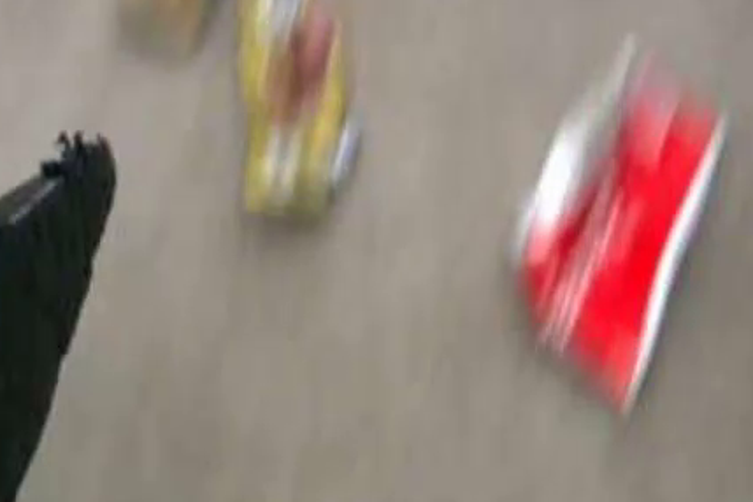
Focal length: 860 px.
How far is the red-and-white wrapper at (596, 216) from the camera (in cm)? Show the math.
Physical span ≈ 8.8 cm
Edge pixels: (533, 195), (687, 248)
Span in pixels = √((687 - 533)² + (248 - 195)²) = 163 px
Depth = focal length · physical span / span in pixels = 860 · 8.8 / 163 = 46.4 cm
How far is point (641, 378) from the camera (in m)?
0.45
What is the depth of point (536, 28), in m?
0.62
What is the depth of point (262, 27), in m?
0.63
